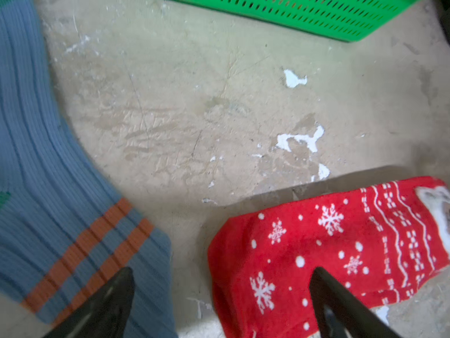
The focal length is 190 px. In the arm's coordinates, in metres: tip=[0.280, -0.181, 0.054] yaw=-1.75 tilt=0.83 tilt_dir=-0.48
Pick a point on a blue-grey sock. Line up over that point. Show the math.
Blue-grey sock: at (25, 179)
Going straight down, the gripper lands at: (206, 267)
Gap right in the picture ≈ -0.108 m
Gap up in the picture ≈ 0.048 m
Picture right, in the arm's axes = (cos(yaw), sin(yaw)) = (cos(-1.75), sin(-1.75)) = (-0.178, -0.984)
Picture up, in the arm's axes = (-sin(yaw), cos(yaw)) = (0.984, -0.178)
Move = gap right × picture right + gap up × picture up = -0.108 × (-0.178, -0.984) + 0.048 × (0.984, -0.178) = (0.066, 0.098) m
New position = tip + move = (0.280, -0.181) + (0.066, 0.098) = (0.346, -0.083) m
Length of the move = √(0.066² + 0.098²) = 0.118 m
Already lined up (within 0.02 m)? 0.118 ≥ 0.02, so no
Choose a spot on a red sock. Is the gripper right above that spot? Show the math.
Red sock: at (339, 254)
Going straight down, the gripper lands at: (206, 267)
Gap right in the picture ≈ 0.099 m
Gap up in the picture ≈ 0.006 m
Picture right, in the arm's axes = (cos(yaw), sin(yaw)) = (cos(-1.75), sin(-1.75)) = (-0.178, -0.984)
Picture up, in the arm's axes = (-sin(yaw), cos(yaw)) = (0.984, -0.178)
Move = gap right × picture right + gap up × picture up = 0.099 × (-0.178, -0.984) + 0.006 × (0.984, -0.178) = (-0.012, -0.098) m
New position = tip + move = (0.280, -0.181) + (-0.012, -0.098) = (0.268, -0.279) m
Length of the move = √((-0.012)² + (-0.098)²) = 0.099 m
Lined up (within 0.02 m)? 0.099 ≥ 0.02, so no
